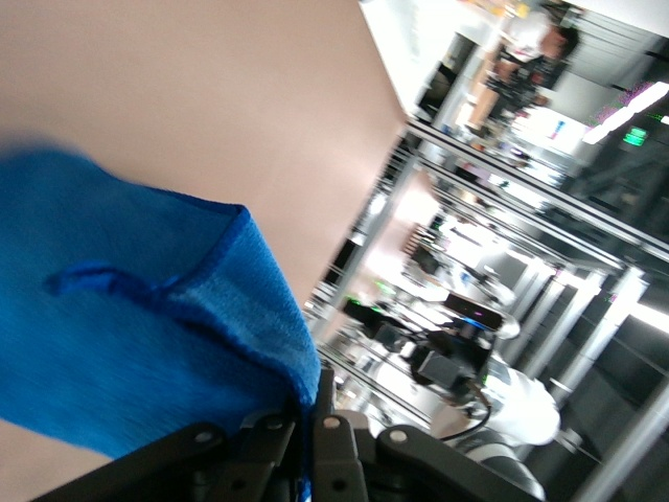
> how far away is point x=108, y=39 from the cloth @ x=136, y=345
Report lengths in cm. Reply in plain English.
distance from the cloth @ x=136, y=345 to point x=108, y=39 is roughly 31.3 cm
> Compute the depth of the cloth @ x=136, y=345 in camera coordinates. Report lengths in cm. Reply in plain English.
The depth of the cloth @ x=136, y=345 is 22.0 cm.
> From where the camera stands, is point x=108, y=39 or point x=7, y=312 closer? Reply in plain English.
Of point x=108, y=39 and point x=7, y=312, the one in front from the camera's view is point x=7, y=312.
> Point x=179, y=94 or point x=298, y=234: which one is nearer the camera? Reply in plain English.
Point x=179, y=94 and point x=298, y=234 differ in depth, and the closer of them is point x=179, y=94.
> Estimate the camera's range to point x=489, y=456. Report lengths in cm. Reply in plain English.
From the lens, point x=489, y=456 is about 49.6 cm away.
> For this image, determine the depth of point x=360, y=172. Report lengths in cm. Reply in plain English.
Point x=360, y=172 is at a depth of 130.6 cm.
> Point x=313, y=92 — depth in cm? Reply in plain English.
The distance between the camera and point x=313, y=92 comes out to 76.6 cm.
